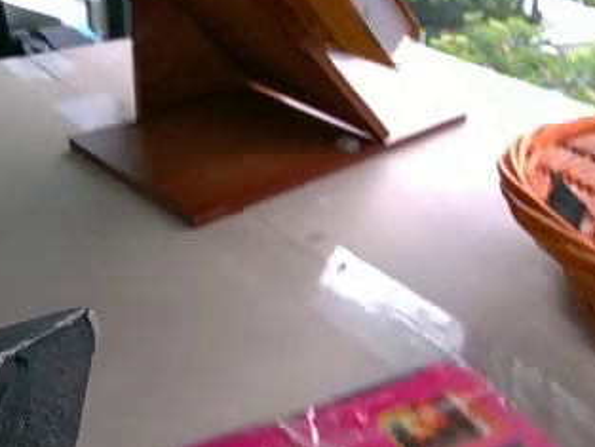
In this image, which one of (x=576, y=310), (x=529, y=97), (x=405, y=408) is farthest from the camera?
(x=529, y=97)

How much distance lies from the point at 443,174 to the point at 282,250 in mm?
157

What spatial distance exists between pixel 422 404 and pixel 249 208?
0.652ft

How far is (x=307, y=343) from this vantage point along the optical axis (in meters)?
0.345

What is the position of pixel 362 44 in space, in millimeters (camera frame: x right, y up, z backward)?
(38, 105, -447)

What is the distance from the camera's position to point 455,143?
572 millimetres

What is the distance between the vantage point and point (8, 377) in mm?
77

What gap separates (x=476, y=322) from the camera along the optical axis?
1.193 feet

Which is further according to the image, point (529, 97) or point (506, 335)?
point (529, 97)

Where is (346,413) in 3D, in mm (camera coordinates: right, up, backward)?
(20, -76, -297)

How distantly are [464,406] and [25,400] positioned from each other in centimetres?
25.1

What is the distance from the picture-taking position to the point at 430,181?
50.8cm

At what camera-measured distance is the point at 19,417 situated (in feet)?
0.254

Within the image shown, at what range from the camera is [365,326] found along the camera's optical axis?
0.358 m

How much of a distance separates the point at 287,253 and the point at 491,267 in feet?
0.365

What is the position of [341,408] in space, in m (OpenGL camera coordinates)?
(0.018, -0.075, -0.301)

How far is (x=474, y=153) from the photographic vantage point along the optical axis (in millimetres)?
557

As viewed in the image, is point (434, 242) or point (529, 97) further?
point (529, 97)

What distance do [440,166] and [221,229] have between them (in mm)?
177

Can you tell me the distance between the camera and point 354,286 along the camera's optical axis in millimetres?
389

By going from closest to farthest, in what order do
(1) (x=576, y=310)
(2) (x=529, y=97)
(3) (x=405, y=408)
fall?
(3) (x=405, y=408), (1) (x=576, y=310), (2) (x=529, y=97)

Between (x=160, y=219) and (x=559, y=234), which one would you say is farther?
(x=160, y=219)
